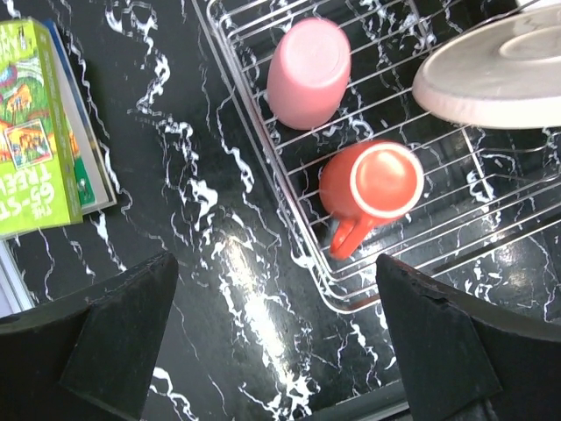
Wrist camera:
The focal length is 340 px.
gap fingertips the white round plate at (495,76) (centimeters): 23.2
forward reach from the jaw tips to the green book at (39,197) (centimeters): 14.4
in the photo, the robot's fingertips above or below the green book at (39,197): below
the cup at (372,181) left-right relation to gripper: right
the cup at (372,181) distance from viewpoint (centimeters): 26.5
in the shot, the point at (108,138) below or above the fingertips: above
